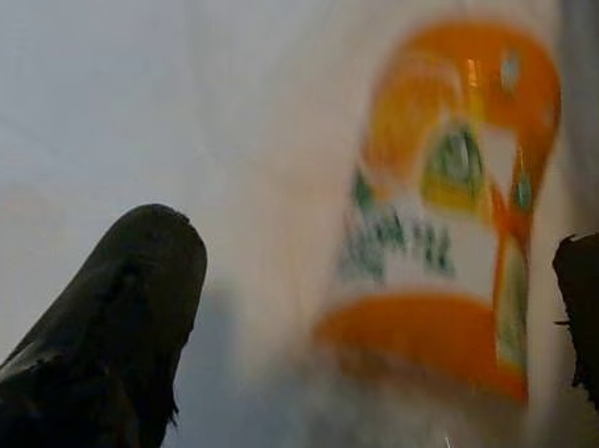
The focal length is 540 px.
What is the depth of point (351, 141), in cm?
19.0
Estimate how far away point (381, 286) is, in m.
0.129
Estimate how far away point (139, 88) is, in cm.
18.9
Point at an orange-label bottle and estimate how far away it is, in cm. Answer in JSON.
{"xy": [428, 291], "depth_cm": 12.5}
